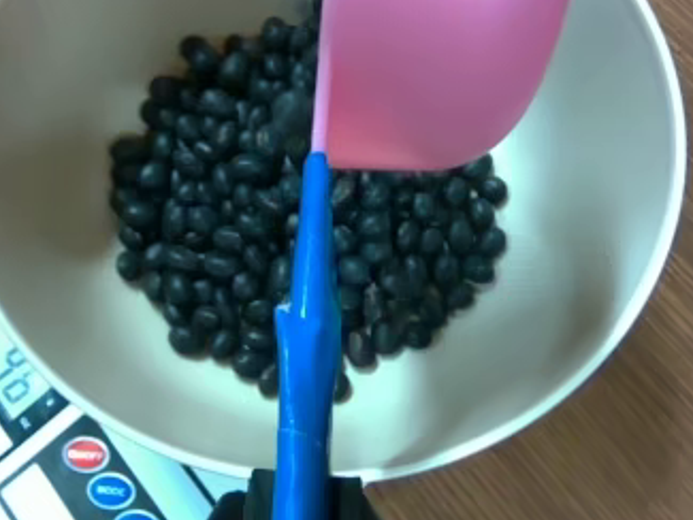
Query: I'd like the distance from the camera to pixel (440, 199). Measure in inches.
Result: About 8.3 inches.
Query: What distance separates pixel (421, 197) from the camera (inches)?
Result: About 8.2 inches.
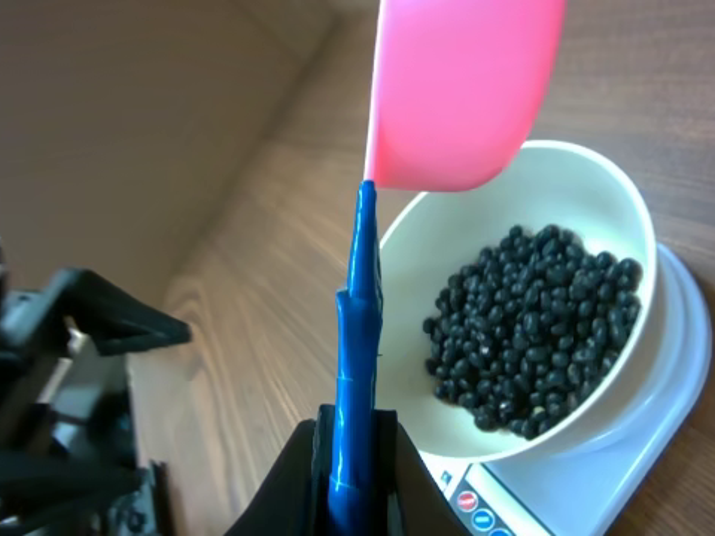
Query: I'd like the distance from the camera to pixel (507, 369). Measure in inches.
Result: About 10.1 inches.
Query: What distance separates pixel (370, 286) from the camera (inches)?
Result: About 3.6 inches.
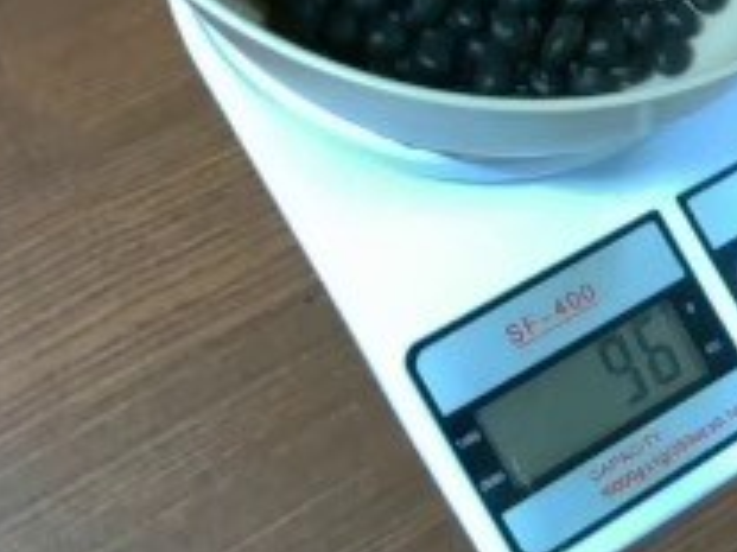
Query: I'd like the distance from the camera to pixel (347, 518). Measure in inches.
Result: About 10.7 inches.
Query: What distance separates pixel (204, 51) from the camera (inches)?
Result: About 11.4 inches.
